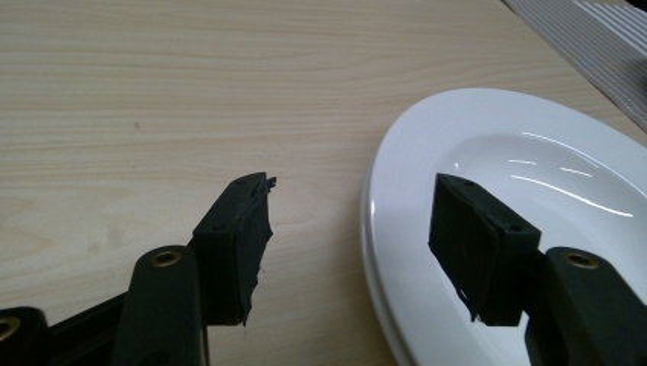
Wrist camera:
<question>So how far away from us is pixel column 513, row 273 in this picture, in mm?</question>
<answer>71mm</answer>
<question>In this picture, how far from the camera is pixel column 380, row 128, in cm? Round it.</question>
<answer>23cm</answer>
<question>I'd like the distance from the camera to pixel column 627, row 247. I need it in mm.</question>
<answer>189mm</answer>
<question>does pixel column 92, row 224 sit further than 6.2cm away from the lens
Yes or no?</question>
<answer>Yes</answer>
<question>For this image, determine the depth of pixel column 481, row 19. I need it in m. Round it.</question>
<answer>0.37m</answer>
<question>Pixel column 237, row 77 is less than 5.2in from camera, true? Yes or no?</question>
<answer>No</answer>
